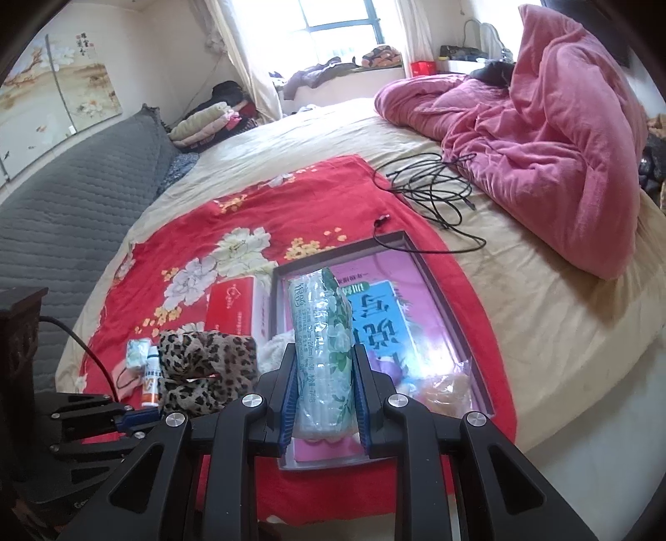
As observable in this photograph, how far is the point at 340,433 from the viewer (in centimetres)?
9.2

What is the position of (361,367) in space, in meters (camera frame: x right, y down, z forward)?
(0.014, 0.034, 0.100)

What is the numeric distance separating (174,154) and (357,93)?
205.0 centimetres

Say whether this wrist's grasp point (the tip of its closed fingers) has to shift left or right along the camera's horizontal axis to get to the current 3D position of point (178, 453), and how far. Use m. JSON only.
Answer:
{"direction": "left", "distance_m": 0.042}

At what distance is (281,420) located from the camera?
0.074m

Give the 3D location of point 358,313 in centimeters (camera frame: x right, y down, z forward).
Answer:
(4.2, 3.9, 35.1)

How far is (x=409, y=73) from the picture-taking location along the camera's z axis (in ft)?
6.564

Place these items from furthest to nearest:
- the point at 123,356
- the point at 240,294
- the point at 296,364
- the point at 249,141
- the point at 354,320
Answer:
the point at 249,141
the point at 123,356
the point at 354,320
the point at 240,294
the point at 296,364

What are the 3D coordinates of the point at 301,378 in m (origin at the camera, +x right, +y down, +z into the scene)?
(-0.011, 0.038, 0.101)

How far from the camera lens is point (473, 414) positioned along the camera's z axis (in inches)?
2.62

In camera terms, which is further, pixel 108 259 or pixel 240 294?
pixel 108 259

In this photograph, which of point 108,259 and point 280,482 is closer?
point 280,482

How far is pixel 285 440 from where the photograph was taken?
72 millimetres

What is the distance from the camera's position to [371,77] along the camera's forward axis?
2146 millimetres

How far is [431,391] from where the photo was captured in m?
0.218

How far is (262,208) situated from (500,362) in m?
0.605

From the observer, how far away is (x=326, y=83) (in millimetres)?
2173

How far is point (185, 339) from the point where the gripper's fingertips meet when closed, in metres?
0.097

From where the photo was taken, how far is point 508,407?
0.210m

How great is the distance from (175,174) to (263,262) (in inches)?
50.77

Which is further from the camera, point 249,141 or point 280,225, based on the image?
point 249,141

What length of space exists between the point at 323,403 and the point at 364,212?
46.1 centimetres

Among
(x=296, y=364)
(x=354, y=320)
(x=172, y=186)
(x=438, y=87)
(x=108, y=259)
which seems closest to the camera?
(x=296, y=364)

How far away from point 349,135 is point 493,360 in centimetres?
94.5

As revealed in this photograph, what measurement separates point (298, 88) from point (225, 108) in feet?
3.564

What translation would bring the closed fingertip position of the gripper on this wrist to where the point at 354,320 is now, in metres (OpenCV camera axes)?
(0.035, 0.012, 0.221)

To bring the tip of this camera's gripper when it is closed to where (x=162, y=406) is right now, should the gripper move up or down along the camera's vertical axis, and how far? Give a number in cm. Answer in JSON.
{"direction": "down", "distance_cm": 4.8}
